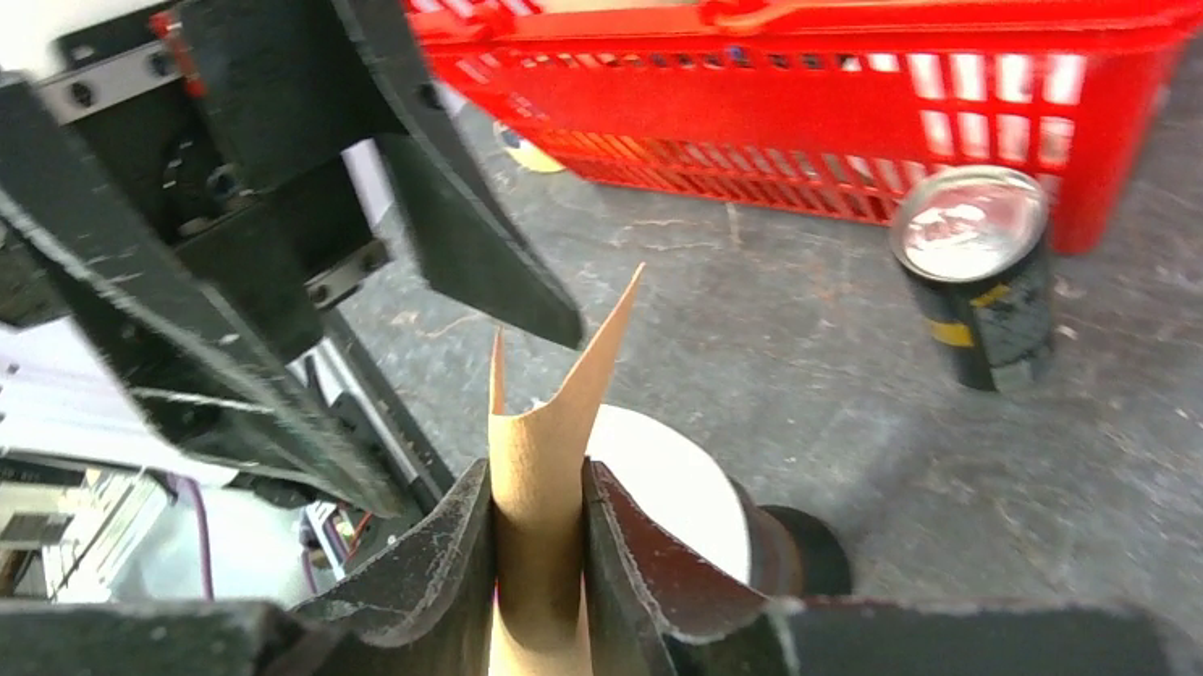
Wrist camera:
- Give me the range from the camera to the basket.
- Depth: 0.337 m.
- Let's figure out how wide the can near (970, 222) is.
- About 0.059 m, judging by the image.
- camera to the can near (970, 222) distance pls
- I'd estimate 0.285 m.
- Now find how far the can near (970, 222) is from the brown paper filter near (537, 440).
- It's about 0.254 m.
